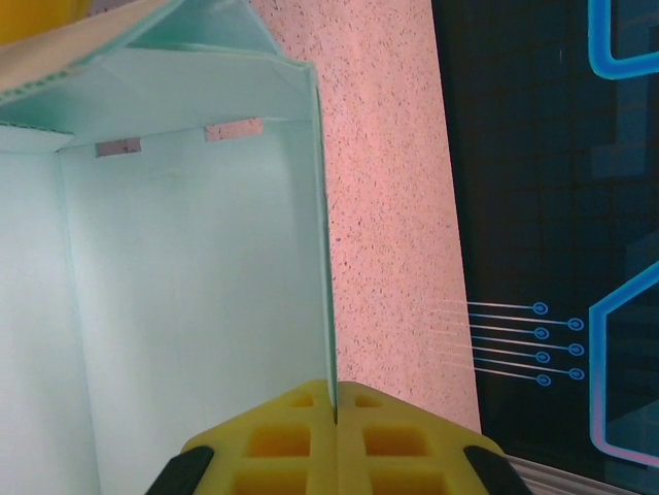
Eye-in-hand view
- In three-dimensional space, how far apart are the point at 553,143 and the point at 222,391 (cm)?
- About 43.7cm.
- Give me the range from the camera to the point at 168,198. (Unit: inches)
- About 6.6in.
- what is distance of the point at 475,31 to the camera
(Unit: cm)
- About 44.3cm.
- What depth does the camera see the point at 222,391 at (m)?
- About 0.170m.
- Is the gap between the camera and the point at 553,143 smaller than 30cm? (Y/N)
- N.
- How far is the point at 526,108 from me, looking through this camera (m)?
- About 0.443m.
